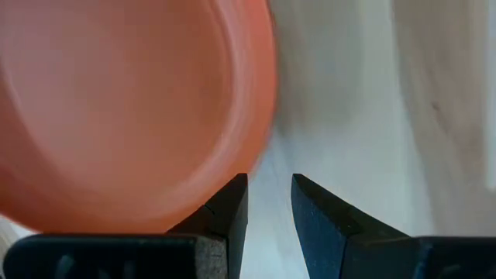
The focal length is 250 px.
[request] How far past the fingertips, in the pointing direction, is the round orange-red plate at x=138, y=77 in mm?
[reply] 51
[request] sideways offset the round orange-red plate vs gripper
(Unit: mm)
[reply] 75 to the left
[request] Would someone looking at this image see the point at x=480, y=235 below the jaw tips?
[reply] yes
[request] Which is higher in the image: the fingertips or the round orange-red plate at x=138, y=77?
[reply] the round orange-red plate at x=138, y=77
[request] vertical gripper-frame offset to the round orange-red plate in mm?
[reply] 41 up
